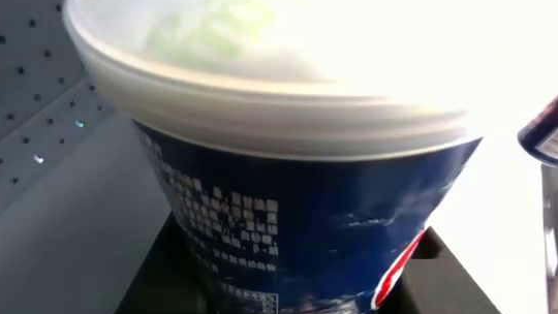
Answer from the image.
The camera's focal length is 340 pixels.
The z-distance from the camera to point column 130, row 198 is 28.0 centimetres.
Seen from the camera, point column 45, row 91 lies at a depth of 26.8 centimetres.
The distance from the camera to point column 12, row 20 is 23.0 centimetres.
